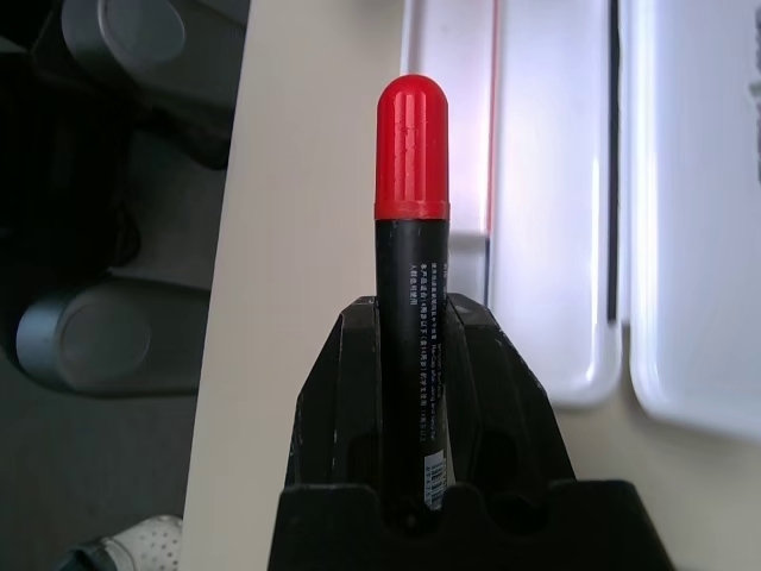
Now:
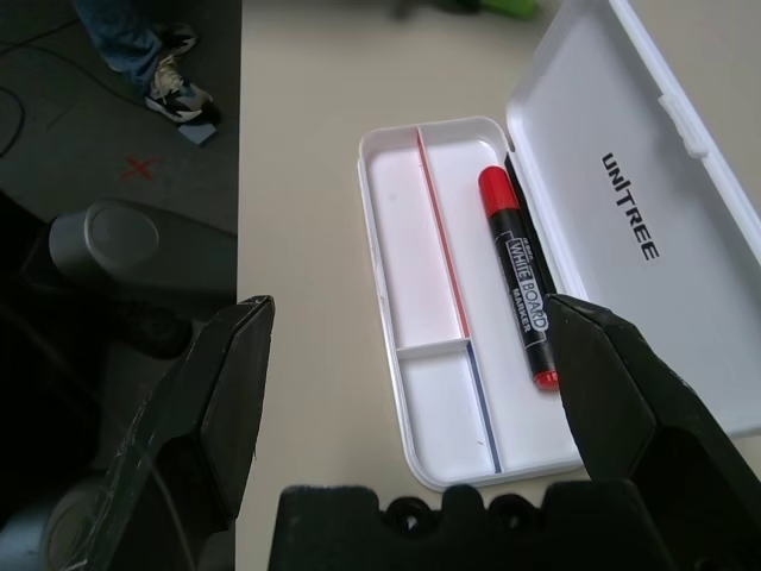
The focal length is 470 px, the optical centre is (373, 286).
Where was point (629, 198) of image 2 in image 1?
out of view
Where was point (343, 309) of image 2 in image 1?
[349, 168]
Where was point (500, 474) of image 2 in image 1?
hidden
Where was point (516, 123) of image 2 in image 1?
out of view
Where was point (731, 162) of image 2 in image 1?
out of view
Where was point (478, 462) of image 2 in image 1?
hidden
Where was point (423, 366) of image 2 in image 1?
hidden
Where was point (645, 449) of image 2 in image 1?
on the gripper
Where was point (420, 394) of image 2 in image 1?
hidden
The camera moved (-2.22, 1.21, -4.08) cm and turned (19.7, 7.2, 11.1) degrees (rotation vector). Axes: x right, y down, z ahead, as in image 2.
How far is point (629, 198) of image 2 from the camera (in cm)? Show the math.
Match in image 1: out of view, so can't triangulate
Depth by eye ≈ 19.8 cm
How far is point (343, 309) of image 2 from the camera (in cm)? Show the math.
Match in image 1: (349, 168)
Lens distortion: small
Without the rotation = (349, 168) rotated by (-19.7, -7.2, -11.1) degrees = (284, 343)
Shift in x = 284 − 343 = -59 px
Pixels from centre = 284 − 373 = -89 px
Depth = (focal length × move right − pixels from centre × move ahead) ÷ shift = (470 × (-2.22) − (-89) × (-4.08)) ÷ (-59) = (-1043.4 − 363.12) ÷ (-59) = -1406.52 ÷ (-59) = 23.8 cm
